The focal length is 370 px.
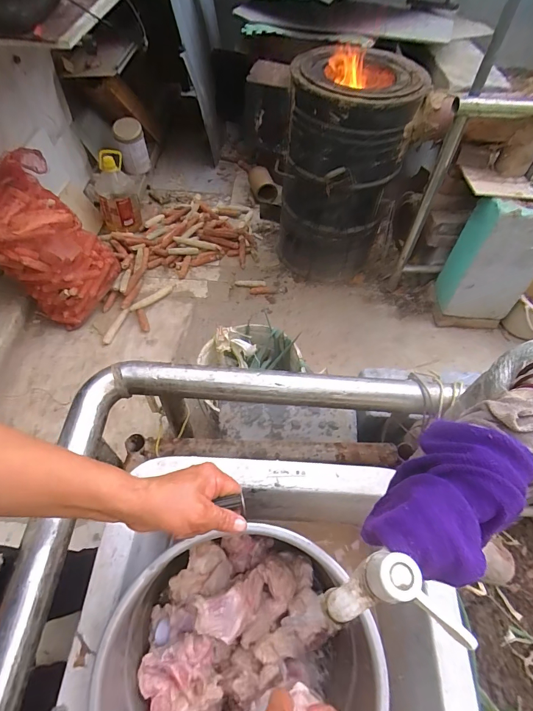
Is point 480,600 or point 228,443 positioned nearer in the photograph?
point 228,443

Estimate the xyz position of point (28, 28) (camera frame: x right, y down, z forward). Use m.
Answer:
(-0.542, -0.745, 0.853)

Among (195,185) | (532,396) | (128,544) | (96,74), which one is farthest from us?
(195,185)

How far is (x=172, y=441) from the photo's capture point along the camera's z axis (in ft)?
1.962

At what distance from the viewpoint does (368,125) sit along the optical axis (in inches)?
45.84

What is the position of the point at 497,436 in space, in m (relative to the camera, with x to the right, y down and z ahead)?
(0.166, 0.058, 0.268)

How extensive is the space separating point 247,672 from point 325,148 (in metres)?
1.354

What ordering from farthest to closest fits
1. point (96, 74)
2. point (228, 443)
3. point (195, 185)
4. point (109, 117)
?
1. point (195, 185)
2. point (109, 117)
3. point (96, 74)
4. point (228, 443)

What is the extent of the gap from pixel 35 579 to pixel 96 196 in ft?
5.763

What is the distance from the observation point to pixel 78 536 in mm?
1047

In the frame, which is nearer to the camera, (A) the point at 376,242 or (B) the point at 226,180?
(A) the point at 376,242

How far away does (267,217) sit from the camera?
1.956 metres

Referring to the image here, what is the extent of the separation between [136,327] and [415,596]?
145.4cm

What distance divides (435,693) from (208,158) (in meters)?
2.554

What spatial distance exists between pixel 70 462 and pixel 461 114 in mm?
1346

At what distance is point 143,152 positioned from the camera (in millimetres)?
1901

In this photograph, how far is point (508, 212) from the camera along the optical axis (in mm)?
1152

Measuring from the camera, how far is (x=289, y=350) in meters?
1.062

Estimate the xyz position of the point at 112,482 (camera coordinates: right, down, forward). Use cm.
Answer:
(-13.5, 11.1, 32.8)

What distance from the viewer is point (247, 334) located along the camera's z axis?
3.589 feet

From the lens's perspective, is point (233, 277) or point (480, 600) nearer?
point (480, 600)

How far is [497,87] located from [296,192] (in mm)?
682

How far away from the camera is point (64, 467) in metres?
0.309
